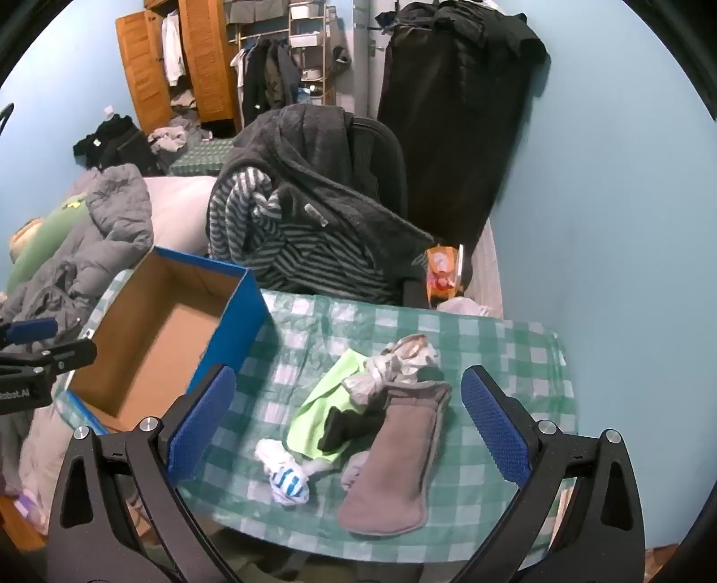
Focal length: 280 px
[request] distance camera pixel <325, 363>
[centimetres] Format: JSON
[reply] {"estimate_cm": 39.5}
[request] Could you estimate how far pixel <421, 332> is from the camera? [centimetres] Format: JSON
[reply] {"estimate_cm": 42.2}
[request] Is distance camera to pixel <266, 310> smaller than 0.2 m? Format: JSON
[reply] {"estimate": false}
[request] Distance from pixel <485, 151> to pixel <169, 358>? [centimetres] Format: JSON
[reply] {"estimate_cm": 109.4}
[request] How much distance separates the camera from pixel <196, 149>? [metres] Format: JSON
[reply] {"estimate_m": 1.695}
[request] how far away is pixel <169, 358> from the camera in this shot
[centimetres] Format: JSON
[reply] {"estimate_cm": 39.2}
